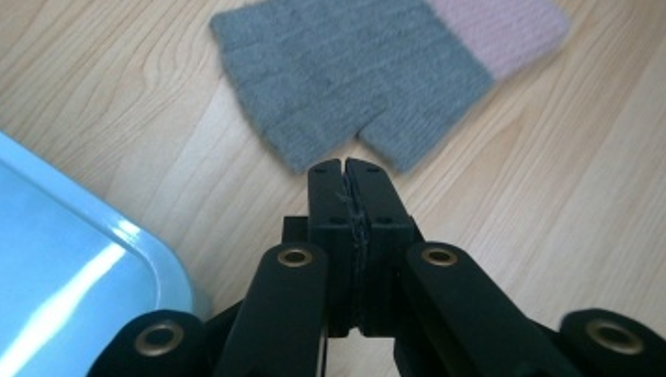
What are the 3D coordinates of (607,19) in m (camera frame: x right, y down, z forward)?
(0.146, -0.090, 0.224)

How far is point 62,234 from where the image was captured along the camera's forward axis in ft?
0.544

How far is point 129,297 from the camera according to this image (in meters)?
0.160

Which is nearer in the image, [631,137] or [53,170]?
[53,170]

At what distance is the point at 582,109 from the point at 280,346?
20.8cm

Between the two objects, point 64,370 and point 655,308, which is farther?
point 655,308

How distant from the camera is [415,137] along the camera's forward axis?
0.610 feet

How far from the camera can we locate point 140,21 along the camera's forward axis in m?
0.203

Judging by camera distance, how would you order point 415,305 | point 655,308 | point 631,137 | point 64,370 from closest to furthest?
point 415,305 → point 64,370 → point 655,308 → point 631,137

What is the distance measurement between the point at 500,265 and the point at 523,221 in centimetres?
2.4

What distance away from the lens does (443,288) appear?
0.225 ft

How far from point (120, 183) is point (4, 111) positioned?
0.225 ft

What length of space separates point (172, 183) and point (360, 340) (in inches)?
4.16

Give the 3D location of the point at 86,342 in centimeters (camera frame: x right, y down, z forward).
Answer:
(-9.8, 6.1, 15.4)

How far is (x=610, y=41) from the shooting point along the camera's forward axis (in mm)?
220

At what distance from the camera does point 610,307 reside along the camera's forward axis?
0.579 feet

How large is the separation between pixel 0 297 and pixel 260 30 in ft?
0.531

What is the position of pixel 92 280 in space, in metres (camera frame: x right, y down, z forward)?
(-0.100, 0.038, 0.161)

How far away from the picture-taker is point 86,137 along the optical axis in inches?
7.14

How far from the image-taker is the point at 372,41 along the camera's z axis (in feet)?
0.644

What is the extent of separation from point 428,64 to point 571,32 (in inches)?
3.46

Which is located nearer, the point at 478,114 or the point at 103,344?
the point at 103,344

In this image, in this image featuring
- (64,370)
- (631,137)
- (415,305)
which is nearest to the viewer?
(415,305)
